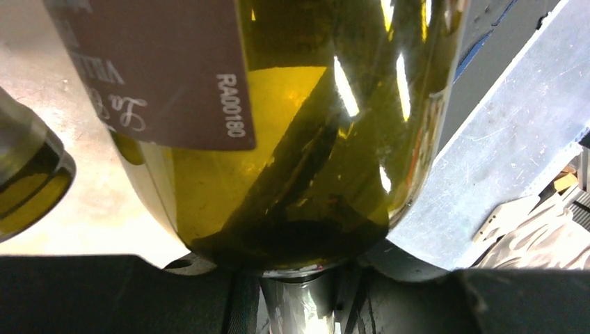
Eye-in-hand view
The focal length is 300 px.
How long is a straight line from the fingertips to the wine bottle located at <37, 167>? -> Around 4.2 in, I'd say.
